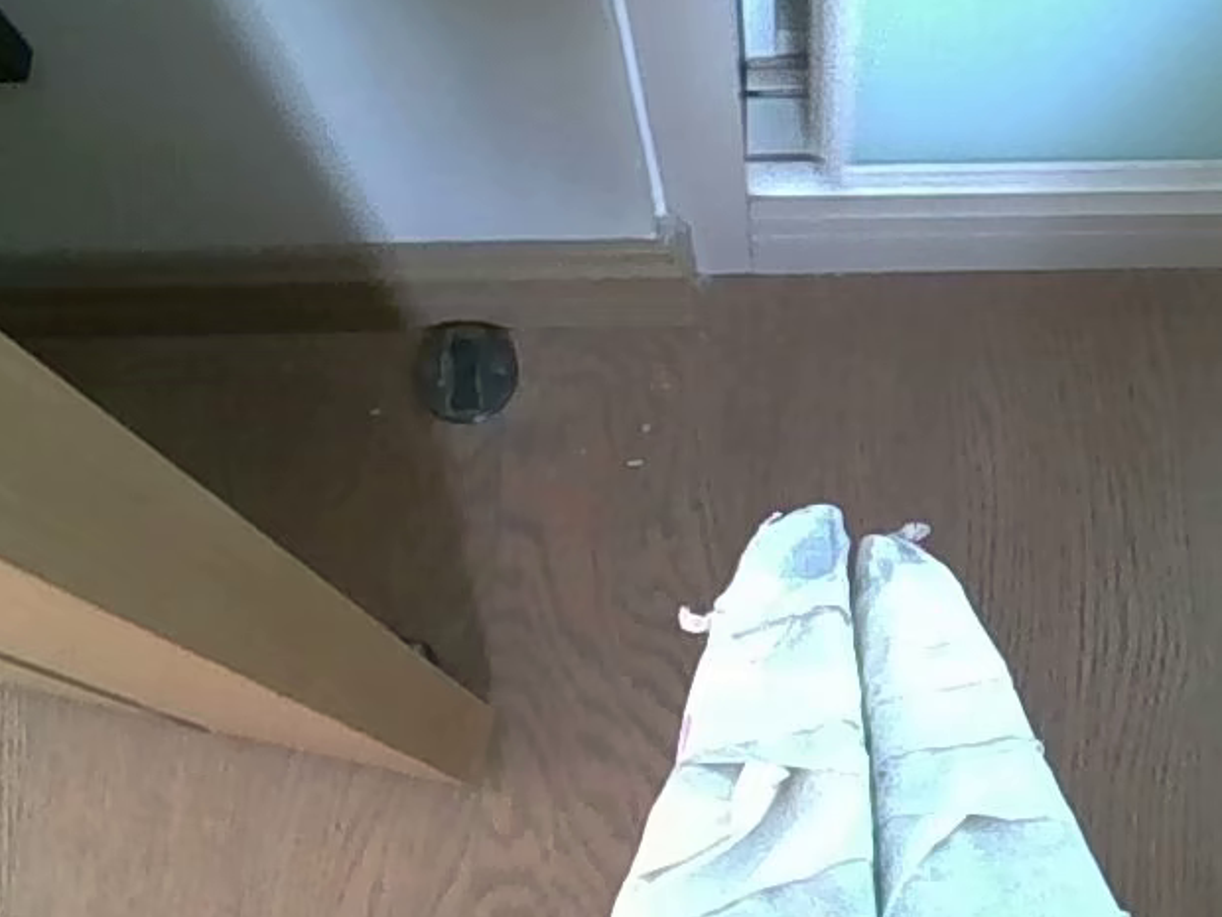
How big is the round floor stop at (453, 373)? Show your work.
True span ~ 6.1 cm
Edge pixels: (416, 373), (519, 373)
Span in the image = 519 - 416 = 103 px
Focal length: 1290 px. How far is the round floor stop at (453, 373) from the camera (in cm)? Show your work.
Depth = focal length * true span / span in the image = 1290 * 6.1 / 103 = 76.4 cm
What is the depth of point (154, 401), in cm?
77.2
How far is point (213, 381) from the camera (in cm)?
77.3
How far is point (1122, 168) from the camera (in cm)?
69.5
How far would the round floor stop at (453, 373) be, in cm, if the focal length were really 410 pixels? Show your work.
Depth = focal length * true span / span in the image = 410 * 6.1 / 103 = 24.3 cm
